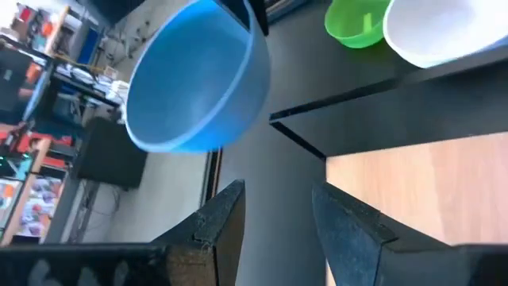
- Horizontal alignment with the white bowl at <438, 31> requires moving which way, left or right?
- right
- How far up or down in the gripper frame must the TCP shift to be aligned with the white bowl at <438, 31>?
- up by 84 millimeters
- Forward distance along the gripper's pointing direction, fingertips to the white bowl at <438, 31>?
- approx. 283 millimeters
